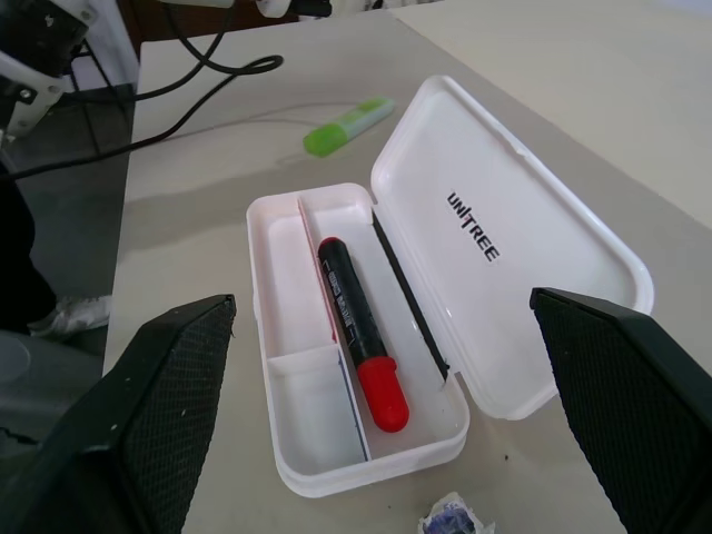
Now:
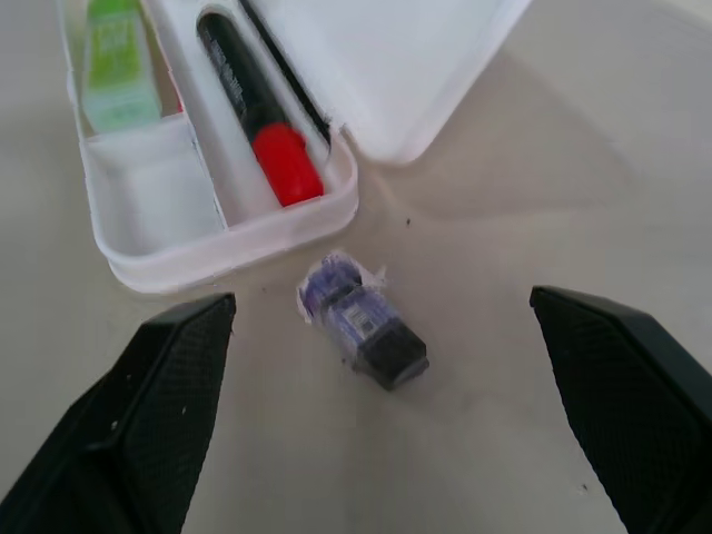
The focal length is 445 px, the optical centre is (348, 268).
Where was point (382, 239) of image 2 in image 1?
[485, 472]
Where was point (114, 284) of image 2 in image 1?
[277, 481]
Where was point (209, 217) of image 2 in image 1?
[349, 429]
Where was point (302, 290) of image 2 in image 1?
[425, 525]
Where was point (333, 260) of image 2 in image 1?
[452, 507]
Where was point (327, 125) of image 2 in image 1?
[448, 366]
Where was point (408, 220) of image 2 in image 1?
[507, 456]
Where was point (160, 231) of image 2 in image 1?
[312, 438]
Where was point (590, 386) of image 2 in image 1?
on the gripper
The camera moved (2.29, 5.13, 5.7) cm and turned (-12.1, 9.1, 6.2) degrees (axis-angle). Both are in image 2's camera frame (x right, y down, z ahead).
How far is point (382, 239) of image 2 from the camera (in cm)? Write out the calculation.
Match in image 1: (485, 472)
Lens distortion: small
With the camera's turn undone = (485, 472) rotated by (12.1, -9.1, -6.2) degrees = (418, 351)
Shift in y = 351 - 239 = 112 px
Pixels from centre = 351 - 268 = 83 px
Depth = (focal length * move down - pixels from centre * move ahead) / shift = (445 * 5.13 - 83 * 5.7) / 112 = (2282.85 - 473.1) / 112 = 1809.75 / 112 = 16.2 cm
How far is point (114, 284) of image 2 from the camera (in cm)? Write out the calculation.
Match in image 1: (277, 481)
Lens distortion: small
With the camera's turn undone = (277, 481) rotated by (12.1, -9.1, -6.2) degrees = (228, 389)
Shift in x = 228 - 114 = 114 px
Pixels from centre = 228 - 348 = -120 px
Depth = (focal length * move right - pixels from centre * move ahead) / shift = (445 * 2.29 - (-120) * 5.7) / 114 = (1019.05 - (-684)) / 114 = 1703.05 / 114 = 14.9 cm
